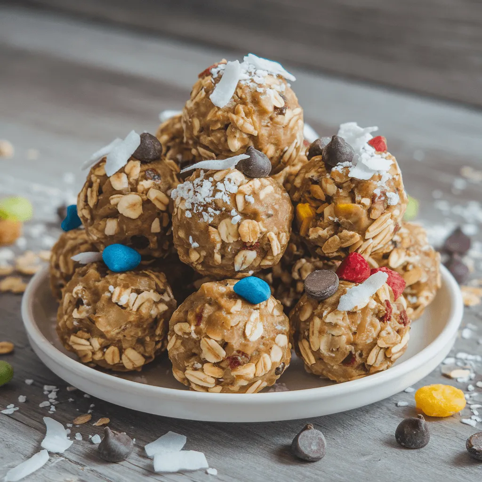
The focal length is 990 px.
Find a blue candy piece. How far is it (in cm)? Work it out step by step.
Location: (253, 289)
Edges: (234, 285), (270, 294)
Apparent size = sqrt((270 - 234)^2 + (294 - 285)^2) = 37 px
Actual size ≈ 1.3 cm
Distance from the camera = focal length * actual size / apparent size = 990 * 1.3 / 37 = 34.8 cm
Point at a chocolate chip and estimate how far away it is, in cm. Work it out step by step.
Location: (309, 444)
Edges: (307, 423), (311, 461)
Apparent size = sqrt((311 - 307)^2 + (461 - 423)^2) = 38 px
Actual size ≈ 1.3 cm
Distance from the camera = focal length * actual size / apparent size = 990 * 1.3 / 38 = 33.9 cm
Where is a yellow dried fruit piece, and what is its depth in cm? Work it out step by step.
Location: (439, 400)
Edges: (415, 399), (465, 401)
Apparent size = sqrt((465 - 415)^2 + (401 - 399)^2) = 50 px
Actual size ≈ 1.9 cm
Distance from the camera = focal length * actual size / apparent size = 990 * 1.9 / 50 = 37.6 cm
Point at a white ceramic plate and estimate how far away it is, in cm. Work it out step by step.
Location: (244, 405)
Edges: (45, 364), (443, 357)
Apparent size = sqrt((443 - 45)^2 + (364 - 357)^2) = 398 px
Actual size ≈ 13.9 cm
Distance from the camera = focal length * actual size / apparent size = 990 * 13.9 / 398 = 34.6 cm
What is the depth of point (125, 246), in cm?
35.3
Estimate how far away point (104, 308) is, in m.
0.34
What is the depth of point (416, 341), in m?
0.38
